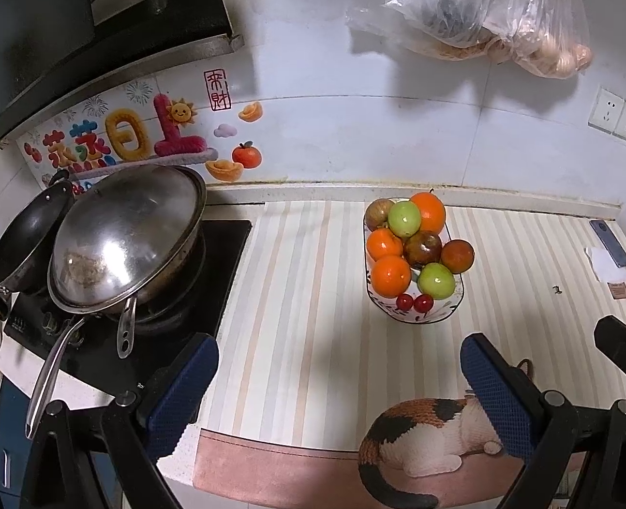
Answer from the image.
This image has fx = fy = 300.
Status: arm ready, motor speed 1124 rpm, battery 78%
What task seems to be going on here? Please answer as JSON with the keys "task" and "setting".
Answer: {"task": "possibly picking up or arranging fruit on the counter", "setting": "kitchen"}
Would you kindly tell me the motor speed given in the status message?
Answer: The motor speed is given as 1124 rpm.
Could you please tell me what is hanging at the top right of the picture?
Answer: Clear plastic bags with things inside them are hanging there.
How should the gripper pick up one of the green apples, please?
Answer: Please close the padded fingers gently around its sides and lift it slowly, so that it isn't bruised and the fruit next to it isn't knocked away.
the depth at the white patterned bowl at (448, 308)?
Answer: Approximately 41.9 centimetres
